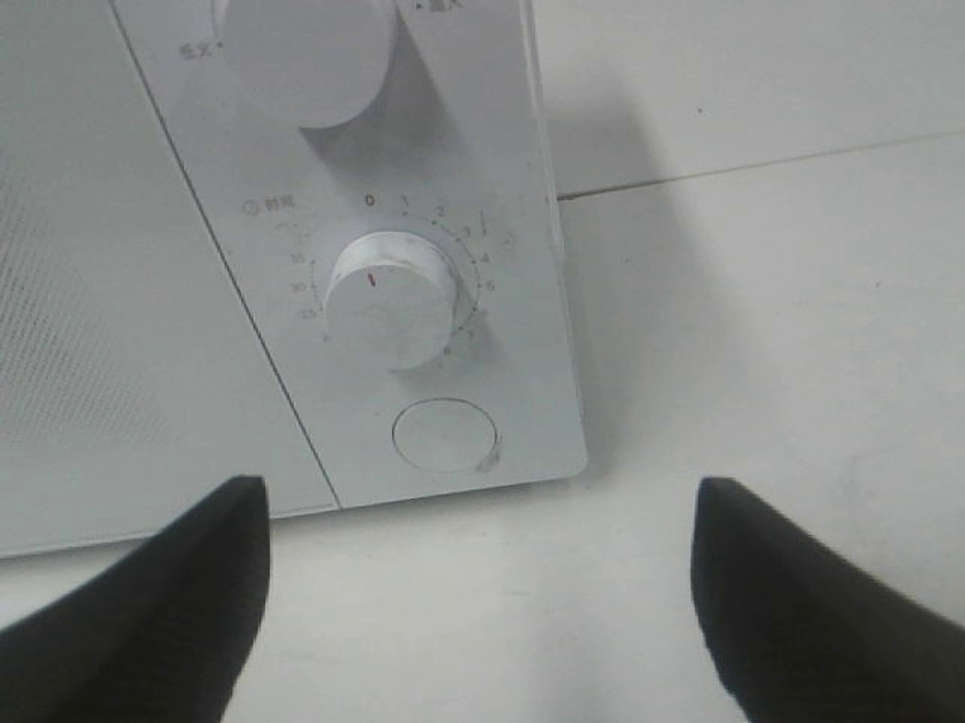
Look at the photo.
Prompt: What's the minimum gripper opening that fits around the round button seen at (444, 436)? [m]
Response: 0.035

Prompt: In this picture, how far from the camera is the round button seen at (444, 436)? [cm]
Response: 25.7

